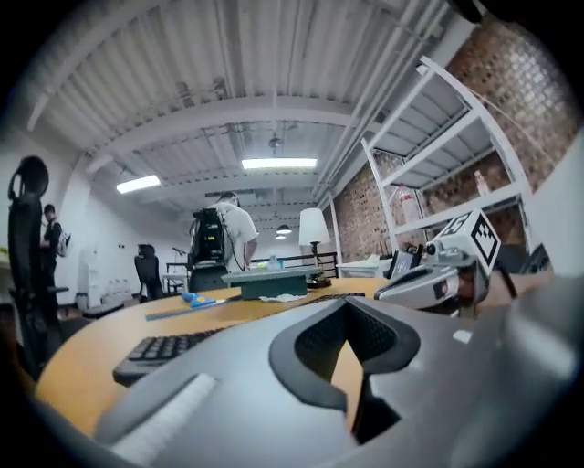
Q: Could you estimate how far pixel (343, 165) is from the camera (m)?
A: 2.720 meters
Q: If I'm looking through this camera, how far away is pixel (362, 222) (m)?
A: 2.522 meters
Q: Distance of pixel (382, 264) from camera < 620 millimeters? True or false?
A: False
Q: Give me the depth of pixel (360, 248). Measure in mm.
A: 2581 millimeters
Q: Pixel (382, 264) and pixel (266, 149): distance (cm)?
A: 236.2 centimeters
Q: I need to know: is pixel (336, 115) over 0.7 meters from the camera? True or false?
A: True
